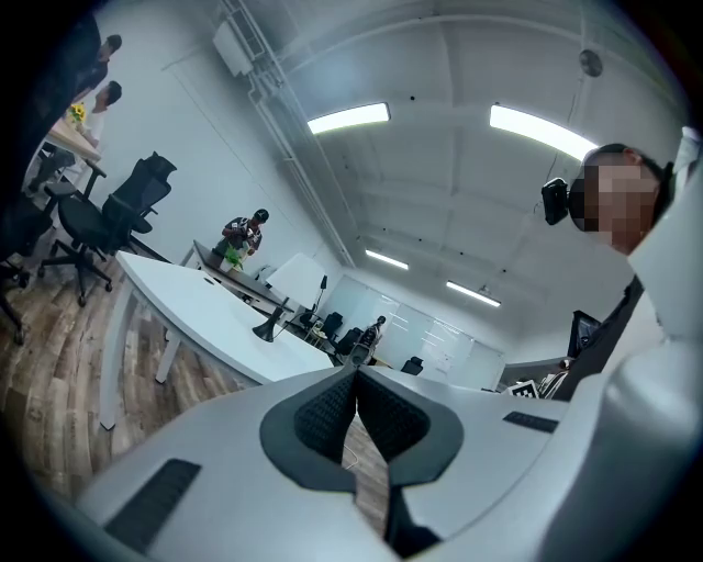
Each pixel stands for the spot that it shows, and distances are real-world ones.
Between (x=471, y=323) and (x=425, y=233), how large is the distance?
2614 mm

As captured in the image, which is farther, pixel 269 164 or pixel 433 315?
pixel 433 315

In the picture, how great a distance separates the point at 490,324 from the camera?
3.535 meters

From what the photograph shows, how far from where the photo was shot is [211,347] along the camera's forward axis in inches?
12.37

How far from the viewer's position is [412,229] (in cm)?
397.8

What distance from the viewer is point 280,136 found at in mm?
2096

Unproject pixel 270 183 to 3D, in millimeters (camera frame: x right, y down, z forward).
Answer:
(-1655, -1996, 2848)

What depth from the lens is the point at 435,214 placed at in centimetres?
315.4

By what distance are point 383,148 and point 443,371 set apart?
4.961 m

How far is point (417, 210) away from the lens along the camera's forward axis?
3353 mm

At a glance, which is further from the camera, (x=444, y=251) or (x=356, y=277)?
(x=356, y=277)

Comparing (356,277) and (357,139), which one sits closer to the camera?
(357,139)

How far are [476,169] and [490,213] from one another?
33.49 inches

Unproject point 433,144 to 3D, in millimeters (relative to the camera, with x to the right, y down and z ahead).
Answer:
(1226, -2133, 1963)

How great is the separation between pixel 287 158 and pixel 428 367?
542.2 centimetres

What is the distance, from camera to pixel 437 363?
3574 mm

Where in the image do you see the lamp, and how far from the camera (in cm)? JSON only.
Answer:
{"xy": [288, 289], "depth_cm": 56.4}

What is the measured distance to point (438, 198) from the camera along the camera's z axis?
2780 mm
